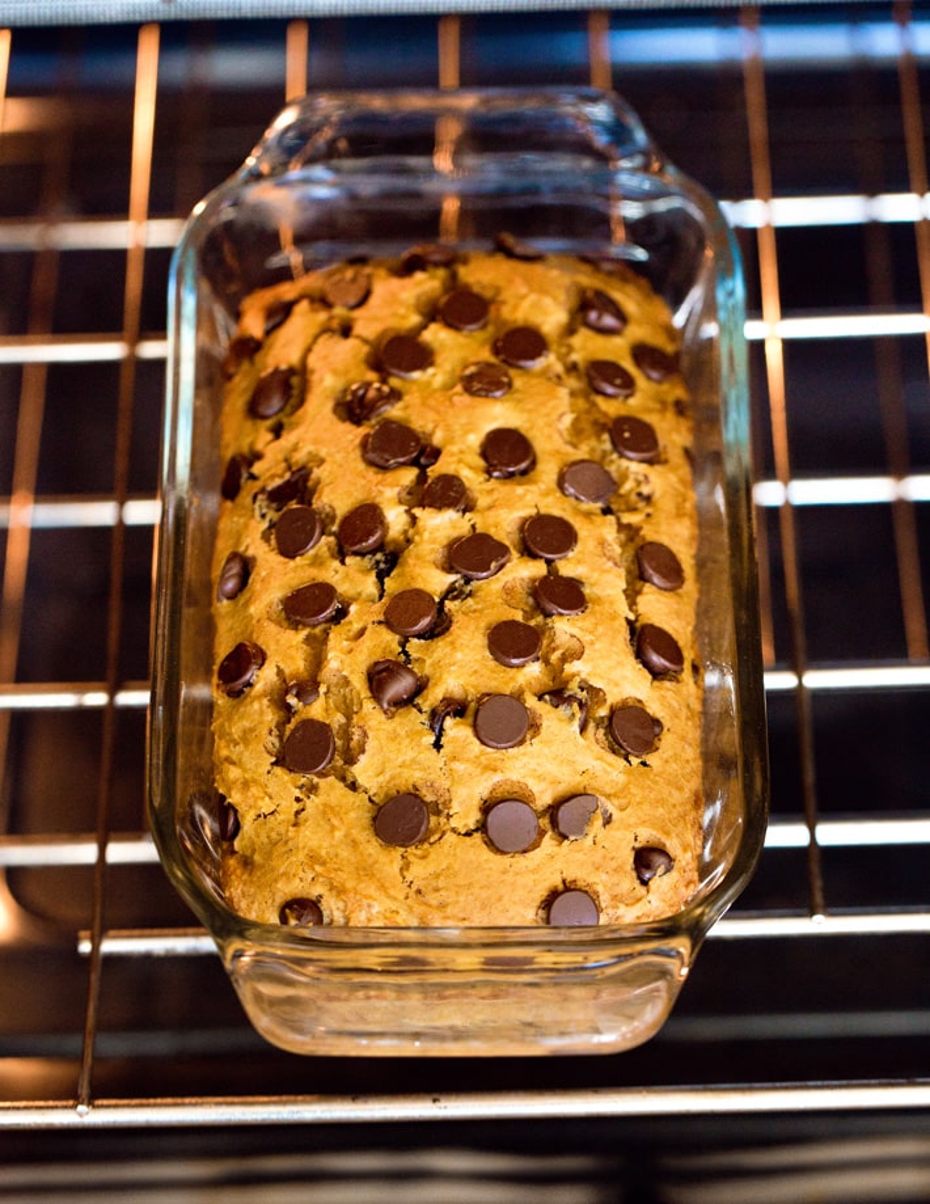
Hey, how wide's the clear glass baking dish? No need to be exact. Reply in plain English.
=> Close to 14cm.
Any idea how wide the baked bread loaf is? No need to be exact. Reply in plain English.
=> Best guess: 11cm.
